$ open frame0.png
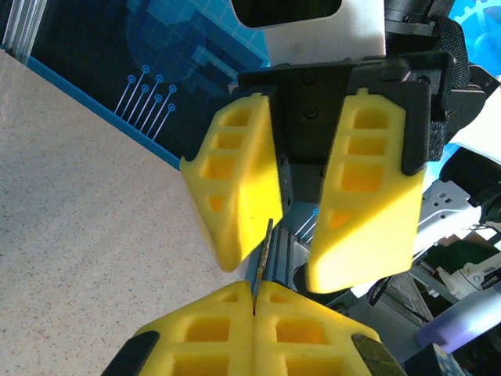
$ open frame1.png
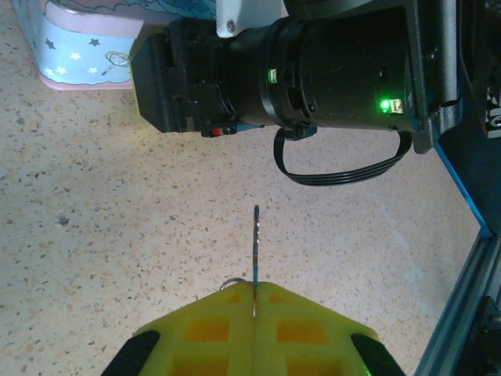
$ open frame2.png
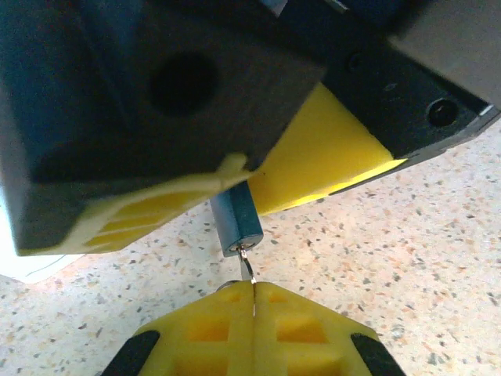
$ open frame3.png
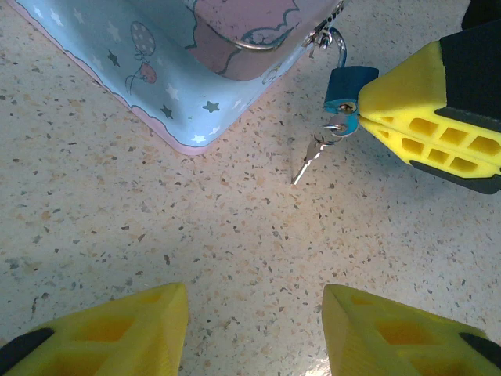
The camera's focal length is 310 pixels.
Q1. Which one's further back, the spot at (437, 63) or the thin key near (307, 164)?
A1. The thin key near (307, 164), I'd say.

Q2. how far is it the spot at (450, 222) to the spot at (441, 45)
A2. I get 0.138 m.

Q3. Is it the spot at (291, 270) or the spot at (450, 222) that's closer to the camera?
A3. The spot at (291, 270) is nearer the lens.

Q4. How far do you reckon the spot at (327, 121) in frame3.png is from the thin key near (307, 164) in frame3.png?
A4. Roughly 0.049 m in a straight line.

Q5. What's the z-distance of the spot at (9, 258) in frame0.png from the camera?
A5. That's 0.331 m.

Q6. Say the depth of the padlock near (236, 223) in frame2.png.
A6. 0.095 m.

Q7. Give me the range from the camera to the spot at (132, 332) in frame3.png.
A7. It's roughly 0.065 m from the lens.

